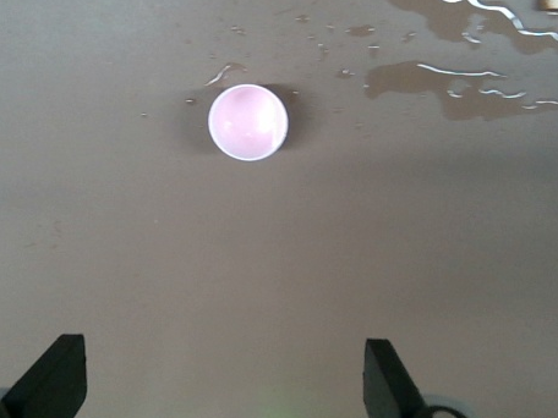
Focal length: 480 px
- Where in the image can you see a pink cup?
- 249,121
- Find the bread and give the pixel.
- I can't see the bread here.
